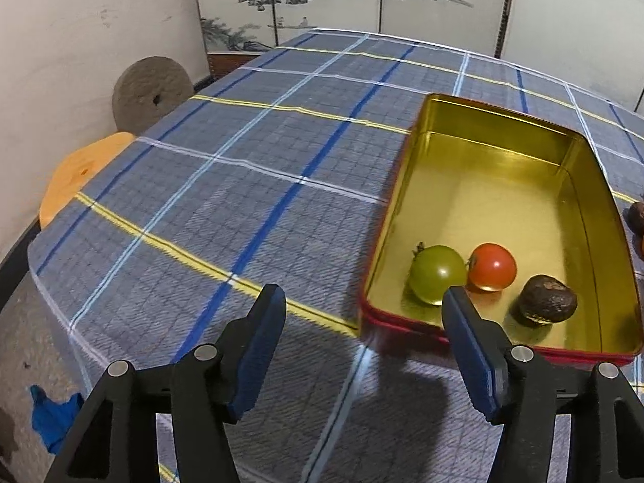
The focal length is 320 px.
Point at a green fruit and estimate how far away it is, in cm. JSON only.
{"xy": [436, 268], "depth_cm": 17.5}
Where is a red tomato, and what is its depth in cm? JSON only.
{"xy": [493, 268], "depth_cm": 18.2}
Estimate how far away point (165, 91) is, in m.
1.257
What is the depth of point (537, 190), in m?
0.271
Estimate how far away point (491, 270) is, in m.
0.182
